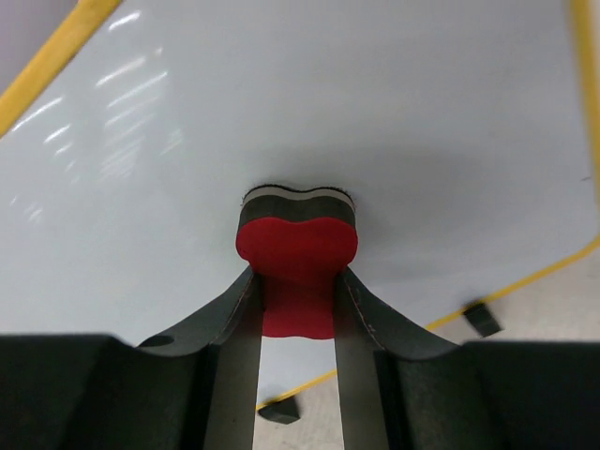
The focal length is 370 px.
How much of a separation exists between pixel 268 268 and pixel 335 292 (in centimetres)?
2.5

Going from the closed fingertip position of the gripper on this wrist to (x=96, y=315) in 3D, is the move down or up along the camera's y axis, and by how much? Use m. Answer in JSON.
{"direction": "down", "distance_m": 0.024}

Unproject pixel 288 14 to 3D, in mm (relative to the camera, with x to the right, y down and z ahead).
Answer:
(-4, -61, 102)

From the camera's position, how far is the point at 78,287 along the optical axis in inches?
6.57

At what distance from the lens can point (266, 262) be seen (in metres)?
0.124

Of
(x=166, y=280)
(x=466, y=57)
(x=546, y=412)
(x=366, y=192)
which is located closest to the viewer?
(x=546, y=412)

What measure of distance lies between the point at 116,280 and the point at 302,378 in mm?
129

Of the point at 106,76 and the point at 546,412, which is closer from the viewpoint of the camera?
the point at 546,412

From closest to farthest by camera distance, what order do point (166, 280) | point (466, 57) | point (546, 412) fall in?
point (546, 412) < point (466, 57) < point (166, 280)

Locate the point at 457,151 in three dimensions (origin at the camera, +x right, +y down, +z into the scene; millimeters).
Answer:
(55, -28, 128)

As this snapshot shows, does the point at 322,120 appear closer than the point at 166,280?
Yes

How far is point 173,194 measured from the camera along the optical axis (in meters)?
0.132

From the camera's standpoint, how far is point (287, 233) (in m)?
0.118

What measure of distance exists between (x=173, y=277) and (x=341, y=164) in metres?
0.086

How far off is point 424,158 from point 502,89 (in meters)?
0.033

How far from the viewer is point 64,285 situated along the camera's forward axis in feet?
0.545

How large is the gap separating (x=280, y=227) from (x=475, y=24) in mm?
84

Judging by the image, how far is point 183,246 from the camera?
5.79 inches

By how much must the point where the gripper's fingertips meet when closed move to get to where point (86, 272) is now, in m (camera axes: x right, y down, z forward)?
(-0.094, 0.001, 0.012)

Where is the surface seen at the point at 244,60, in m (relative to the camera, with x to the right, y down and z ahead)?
(-0.016, -0.049, 0.105)

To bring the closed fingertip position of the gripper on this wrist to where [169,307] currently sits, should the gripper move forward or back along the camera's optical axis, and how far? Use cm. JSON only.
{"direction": "forward", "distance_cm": 1.9}

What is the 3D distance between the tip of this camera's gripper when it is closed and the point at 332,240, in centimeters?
3.4

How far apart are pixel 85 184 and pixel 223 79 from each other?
7.2 centimetres

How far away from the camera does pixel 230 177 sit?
0.421 ft

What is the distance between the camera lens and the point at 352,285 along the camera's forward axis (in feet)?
0.365

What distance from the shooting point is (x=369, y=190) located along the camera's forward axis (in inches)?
5.29

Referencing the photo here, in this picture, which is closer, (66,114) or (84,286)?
(66,114)
